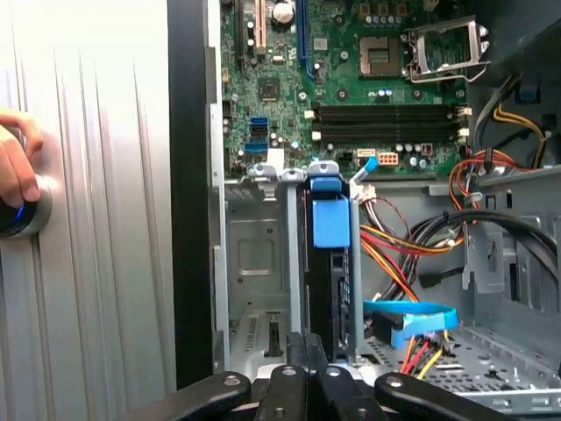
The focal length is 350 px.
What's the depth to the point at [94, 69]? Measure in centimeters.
approx. 35.5 cm
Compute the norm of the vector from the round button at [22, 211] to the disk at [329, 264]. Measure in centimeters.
approx. 29.9 cm
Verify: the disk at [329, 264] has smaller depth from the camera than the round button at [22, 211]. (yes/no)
yes
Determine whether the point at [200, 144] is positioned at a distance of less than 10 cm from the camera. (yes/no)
no
